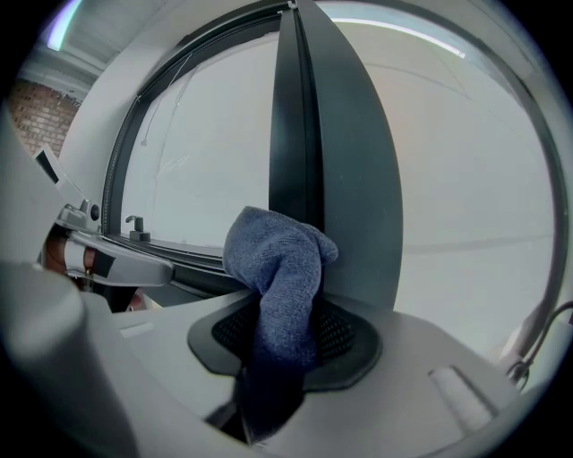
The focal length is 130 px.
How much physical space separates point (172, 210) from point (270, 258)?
0.32m

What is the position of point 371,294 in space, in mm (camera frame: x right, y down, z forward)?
(71, 58, 96)

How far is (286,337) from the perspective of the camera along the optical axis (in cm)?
6.6

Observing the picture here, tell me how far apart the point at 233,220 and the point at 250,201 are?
4.4cm

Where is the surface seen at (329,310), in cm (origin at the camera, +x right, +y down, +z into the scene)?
(2.3, 4.7, 6.7)

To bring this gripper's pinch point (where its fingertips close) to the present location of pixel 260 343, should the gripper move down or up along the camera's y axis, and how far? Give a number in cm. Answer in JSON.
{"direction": "down", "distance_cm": 2.1}

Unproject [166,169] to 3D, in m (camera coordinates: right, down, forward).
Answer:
(-0.327, -0.154, 0.278)

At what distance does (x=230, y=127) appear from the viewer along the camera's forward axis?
23.0 centimetres

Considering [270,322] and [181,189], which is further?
[181,189]

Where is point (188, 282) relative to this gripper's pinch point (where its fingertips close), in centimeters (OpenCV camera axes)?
(-13.1, 2.6, 5.0)

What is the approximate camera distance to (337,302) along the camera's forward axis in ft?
0.23

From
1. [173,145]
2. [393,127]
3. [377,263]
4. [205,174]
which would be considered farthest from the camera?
[173,145]

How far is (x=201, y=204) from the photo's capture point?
240 millimetres

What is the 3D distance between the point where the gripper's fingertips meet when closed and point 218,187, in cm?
21.3

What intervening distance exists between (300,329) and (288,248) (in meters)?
0.05

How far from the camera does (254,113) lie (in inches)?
8.60

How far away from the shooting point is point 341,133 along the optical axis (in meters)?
0.10

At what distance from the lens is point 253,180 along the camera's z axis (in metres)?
0.21

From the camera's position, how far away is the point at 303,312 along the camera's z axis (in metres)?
0.07

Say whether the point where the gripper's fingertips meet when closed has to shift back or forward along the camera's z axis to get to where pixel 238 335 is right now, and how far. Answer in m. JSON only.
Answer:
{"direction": "back", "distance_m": 0.043}

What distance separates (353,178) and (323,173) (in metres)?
0.02

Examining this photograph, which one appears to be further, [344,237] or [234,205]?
[234,205]

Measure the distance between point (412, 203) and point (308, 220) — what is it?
179 millimetres

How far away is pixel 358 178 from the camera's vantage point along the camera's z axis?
0.318 ft

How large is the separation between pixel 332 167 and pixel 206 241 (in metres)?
0.25

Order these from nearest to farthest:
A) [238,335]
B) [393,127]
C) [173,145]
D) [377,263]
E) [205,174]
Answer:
[238,335]
[377,263]
[393,127]
[205,174]
[173,145]
